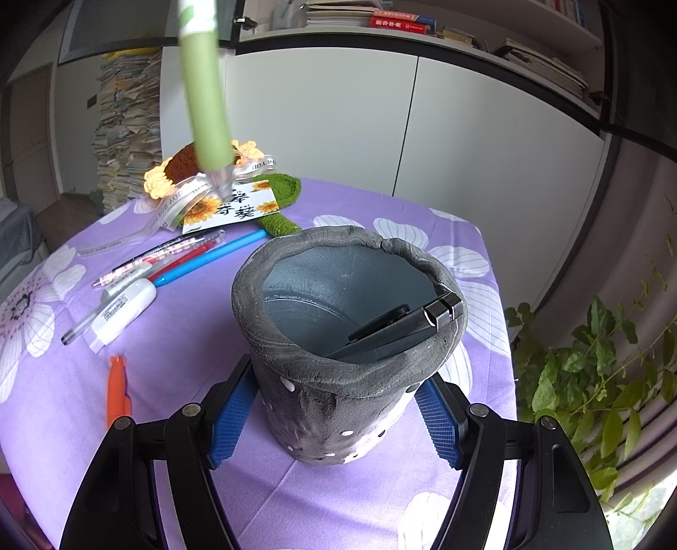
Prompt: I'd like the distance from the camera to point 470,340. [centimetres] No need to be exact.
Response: Maybe 19 centimetres.

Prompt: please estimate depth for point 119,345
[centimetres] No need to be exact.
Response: About 14 centimetres from the camera.

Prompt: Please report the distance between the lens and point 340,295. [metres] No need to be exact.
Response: 0.11 metres or so.

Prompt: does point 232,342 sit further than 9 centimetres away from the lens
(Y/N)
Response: Y

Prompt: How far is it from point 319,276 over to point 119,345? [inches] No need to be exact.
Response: Around 7 inches, point to point.

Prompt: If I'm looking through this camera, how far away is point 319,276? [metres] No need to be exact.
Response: About 0.11 metres from the camera.

